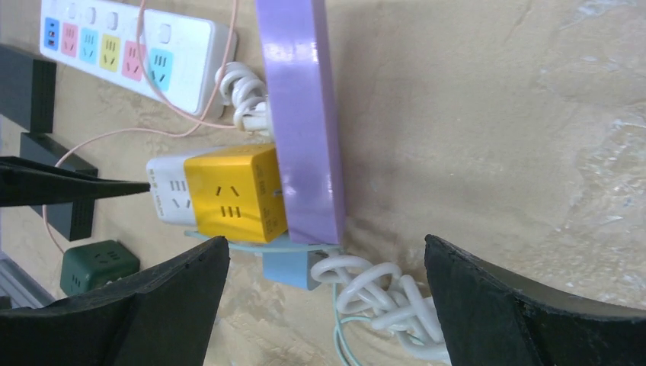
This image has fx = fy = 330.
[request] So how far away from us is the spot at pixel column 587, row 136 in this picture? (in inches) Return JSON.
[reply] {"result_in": 7.0}
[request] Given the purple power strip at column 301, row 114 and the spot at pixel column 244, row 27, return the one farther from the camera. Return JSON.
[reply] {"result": "spot at pixel column 244, row 27"}
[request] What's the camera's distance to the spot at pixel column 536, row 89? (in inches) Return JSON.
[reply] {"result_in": 7.3}
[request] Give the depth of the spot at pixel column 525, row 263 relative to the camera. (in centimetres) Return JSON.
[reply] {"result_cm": 19.7}
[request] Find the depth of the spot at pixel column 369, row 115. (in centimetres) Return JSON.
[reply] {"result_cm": 23.6}
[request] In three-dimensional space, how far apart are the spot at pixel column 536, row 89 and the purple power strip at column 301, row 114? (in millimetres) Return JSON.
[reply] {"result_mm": 135}
